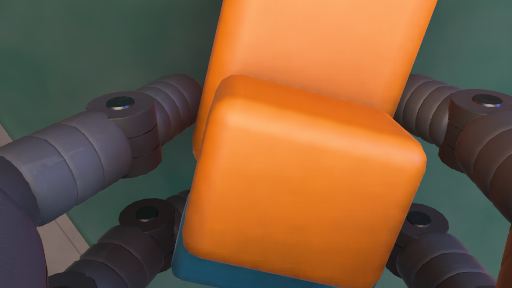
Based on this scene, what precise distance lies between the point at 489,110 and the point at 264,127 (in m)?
0.06

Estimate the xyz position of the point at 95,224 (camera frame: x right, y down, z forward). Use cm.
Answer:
(-7.6, 3.8, 20.7)

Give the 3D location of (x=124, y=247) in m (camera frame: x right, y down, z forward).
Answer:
(-0.034, 0.027, 0.114)

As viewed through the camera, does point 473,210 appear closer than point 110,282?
No

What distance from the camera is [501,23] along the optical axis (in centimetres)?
15.7

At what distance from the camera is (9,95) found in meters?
0.18

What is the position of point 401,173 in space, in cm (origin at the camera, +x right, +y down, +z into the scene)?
(2.7, 0.5, 8.0)

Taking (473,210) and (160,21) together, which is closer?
(160,21)

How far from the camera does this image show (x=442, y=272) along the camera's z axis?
106mm

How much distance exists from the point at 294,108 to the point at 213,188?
0.02 metres

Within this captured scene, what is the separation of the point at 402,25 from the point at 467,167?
0.116 ft

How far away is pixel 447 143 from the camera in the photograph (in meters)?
0.11

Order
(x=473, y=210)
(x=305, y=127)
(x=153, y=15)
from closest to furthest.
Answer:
(x=305, y=127) → (x=153, y=15) → (x=473, y=210)

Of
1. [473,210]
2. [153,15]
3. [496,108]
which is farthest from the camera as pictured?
[473,210]

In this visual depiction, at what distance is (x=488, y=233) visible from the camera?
203 millimetres

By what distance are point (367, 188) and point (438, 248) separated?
44 millimetres

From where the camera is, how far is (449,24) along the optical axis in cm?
15.7

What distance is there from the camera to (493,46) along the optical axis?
6.33 inches

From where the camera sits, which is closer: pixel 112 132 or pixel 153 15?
pixel 112 132

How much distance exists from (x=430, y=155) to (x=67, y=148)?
147 mm

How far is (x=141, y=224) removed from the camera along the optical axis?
0.12 meters

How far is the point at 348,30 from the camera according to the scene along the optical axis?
101 mm
